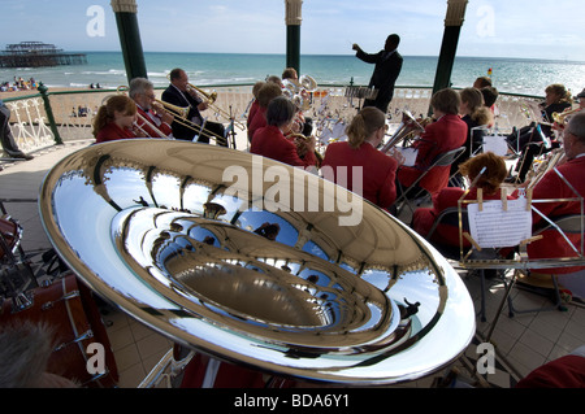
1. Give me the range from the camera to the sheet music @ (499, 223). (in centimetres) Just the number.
106.5
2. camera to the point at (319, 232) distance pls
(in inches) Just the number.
39.1
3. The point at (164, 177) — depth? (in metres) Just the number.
1.020
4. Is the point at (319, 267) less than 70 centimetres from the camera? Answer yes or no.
No
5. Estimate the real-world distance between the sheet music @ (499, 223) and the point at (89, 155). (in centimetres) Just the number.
113.1
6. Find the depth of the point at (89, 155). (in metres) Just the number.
0.874
